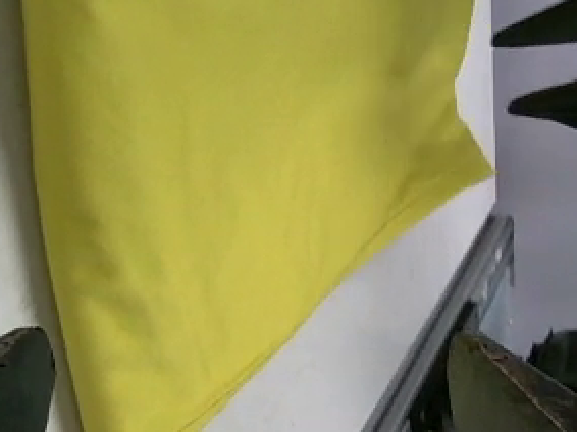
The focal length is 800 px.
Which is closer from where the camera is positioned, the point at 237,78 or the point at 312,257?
the point at 237,78

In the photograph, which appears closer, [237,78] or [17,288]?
[17,288]

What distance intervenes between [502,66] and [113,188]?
71.1 cm

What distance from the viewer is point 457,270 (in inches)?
30.50

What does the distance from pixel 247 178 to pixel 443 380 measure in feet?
1.441

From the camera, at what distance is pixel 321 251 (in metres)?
0.386

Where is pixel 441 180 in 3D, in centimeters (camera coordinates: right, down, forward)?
(9.4, -2.1, 49.5)

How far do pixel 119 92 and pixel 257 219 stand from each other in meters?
0.105

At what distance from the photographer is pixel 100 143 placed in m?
0.236

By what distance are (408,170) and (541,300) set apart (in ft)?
1.913

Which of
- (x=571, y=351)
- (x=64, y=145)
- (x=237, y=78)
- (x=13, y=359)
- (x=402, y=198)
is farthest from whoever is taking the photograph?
(x=571, y=351)

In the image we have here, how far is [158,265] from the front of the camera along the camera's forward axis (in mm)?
268

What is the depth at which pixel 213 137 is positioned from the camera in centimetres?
28.9

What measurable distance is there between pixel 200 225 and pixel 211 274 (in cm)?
2.1

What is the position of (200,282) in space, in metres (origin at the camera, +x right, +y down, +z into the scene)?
(-0.032, 0.024, 0.291)

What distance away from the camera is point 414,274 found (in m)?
0.632

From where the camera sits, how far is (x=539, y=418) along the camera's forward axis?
9.9cm

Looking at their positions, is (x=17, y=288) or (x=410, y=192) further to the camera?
(x=410, y=192)

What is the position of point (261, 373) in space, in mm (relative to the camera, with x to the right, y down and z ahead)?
(-13, 80, 399)

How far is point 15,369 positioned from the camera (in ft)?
0.424

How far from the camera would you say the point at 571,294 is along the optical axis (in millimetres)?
973

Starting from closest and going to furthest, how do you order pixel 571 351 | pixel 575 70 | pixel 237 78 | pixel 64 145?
pixel 64 145 → pixel 237 78 → pixel 571 351 → pixel 575 70

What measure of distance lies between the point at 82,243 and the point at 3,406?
0.122 m
